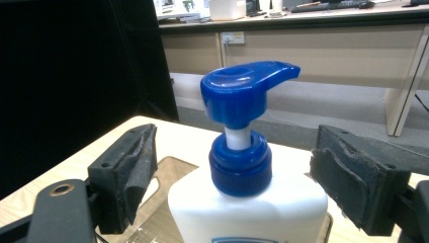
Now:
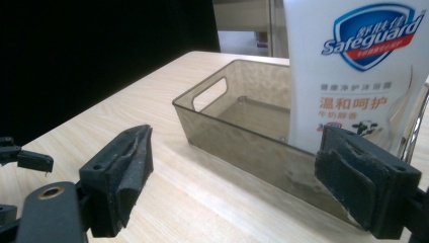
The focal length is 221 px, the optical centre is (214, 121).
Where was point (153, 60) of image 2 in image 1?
[103, 106]
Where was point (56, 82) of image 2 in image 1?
out of view
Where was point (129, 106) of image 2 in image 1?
hidden
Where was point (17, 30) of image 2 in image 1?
out of view
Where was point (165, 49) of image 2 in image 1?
[117, 94]
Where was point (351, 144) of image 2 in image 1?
on the gripper
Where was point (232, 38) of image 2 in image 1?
[189, 77]
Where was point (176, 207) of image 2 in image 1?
out of view
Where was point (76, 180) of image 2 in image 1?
out of view
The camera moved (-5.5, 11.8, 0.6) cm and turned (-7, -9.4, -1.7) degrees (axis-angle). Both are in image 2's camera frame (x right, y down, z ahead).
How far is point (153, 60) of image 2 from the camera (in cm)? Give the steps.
Match in image 1: (103, 106)
Lens distortion: small
Corrected for the turn = (103, 106) rotated by (7, 9.4, 1.7) degrees = (145, 78)
Parallax in y = 78 - 60 = 18 px
Pixels from centre = 78 - 121 = -43 px
Depth = (focal length * move down - pixels from centre * move ahead) / parallax = (221 * 11.8 - (-43) * 0.6) / 18 = (2607.8 - (-25.8)) / 18 = 2633.6 / 18 = 146.3 cm
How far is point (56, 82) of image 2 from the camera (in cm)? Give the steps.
Match in image 1: out of view, so can't triangulate
Depth ~ 109.1 cm
